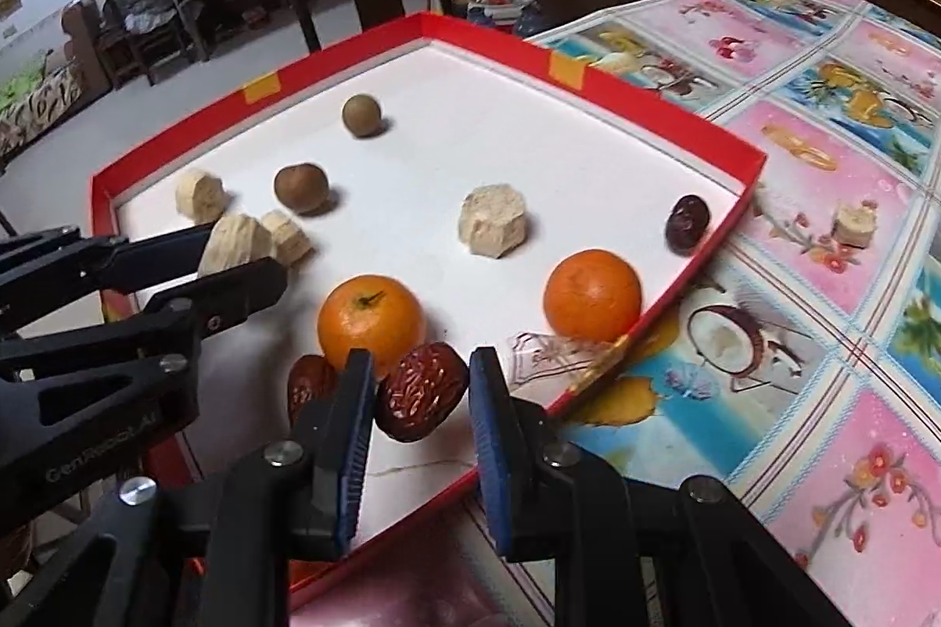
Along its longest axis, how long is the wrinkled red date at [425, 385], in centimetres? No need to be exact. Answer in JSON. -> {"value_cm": 3}
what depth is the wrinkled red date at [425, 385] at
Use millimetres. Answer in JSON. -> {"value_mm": 115}
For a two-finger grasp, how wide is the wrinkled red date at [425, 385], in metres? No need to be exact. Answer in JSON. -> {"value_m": 0.02}
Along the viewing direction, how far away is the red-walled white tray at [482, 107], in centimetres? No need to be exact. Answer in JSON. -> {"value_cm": 27}
